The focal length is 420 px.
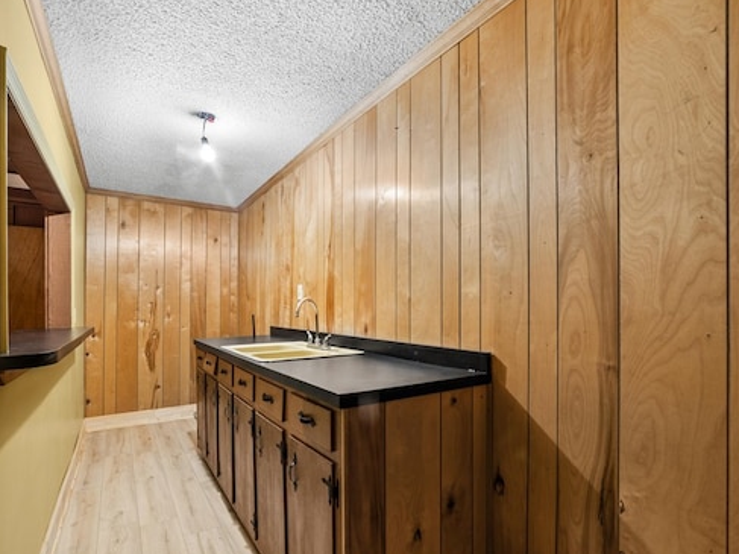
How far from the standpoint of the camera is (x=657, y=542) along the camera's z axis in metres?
1.12

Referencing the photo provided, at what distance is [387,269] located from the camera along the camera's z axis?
7.29 feet

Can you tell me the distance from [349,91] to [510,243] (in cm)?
134

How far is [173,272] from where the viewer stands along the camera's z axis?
459cm

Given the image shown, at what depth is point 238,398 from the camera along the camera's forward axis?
220 centimetres

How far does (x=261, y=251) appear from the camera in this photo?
4.17m

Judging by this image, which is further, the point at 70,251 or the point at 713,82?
the point at 70,251

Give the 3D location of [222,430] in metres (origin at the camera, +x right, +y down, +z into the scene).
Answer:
(-0.89, 0.93, 2.53)

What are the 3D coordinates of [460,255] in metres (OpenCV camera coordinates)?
(0.38, -0.09, 1.78)

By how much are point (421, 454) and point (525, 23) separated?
1.57 meters

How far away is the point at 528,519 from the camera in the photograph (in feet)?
4.76

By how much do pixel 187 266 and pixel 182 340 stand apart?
2.67 ft

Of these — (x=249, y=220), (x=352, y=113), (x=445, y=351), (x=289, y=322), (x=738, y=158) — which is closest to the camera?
(x=738, y=158)

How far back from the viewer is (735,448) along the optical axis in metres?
1.00

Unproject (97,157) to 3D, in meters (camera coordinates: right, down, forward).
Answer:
(-2.11, -0.93, 3.36)

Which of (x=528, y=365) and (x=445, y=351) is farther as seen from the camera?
(x=445, y=351)

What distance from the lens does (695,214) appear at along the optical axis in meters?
1.09

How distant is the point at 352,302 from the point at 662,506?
1745 millimetres

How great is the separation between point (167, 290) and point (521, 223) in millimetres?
4065

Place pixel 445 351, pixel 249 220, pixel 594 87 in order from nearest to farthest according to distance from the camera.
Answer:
pixel 594 87, pixel 445 351, pixel 249 220

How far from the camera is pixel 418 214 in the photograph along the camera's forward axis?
2.02m

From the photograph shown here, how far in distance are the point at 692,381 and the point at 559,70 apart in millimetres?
1047

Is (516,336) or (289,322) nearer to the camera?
(516,336)
